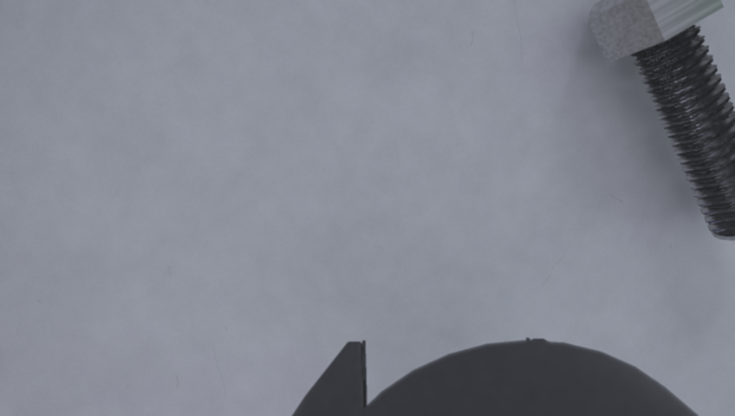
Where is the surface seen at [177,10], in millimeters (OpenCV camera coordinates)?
(-60, -62, 166)

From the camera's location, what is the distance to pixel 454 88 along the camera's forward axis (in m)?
0.17

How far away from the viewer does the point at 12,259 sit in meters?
0.18

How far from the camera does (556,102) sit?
17.7 cm

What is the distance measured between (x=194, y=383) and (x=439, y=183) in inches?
4.41

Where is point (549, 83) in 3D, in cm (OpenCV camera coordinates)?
(6.1, -4.1, 17.6)

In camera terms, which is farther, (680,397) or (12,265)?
(680,397)

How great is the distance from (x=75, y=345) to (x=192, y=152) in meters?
0.08

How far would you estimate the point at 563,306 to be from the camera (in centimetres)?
19.0

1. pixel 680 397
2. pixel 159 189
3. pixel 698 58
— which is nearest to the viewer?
pixel 698 58

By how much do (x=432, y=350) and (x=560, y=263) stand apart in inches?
2.17

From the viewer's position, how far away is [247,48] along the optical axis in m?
0.17

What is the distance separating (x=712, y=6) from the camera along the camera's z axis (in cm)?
14.3

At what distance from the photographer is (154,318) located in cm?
18.3

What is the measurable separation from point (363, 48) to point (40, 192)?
0.381ft

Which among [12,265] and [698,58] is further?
[12,265]

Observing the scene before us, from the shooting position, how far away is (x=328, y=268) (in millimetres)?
183
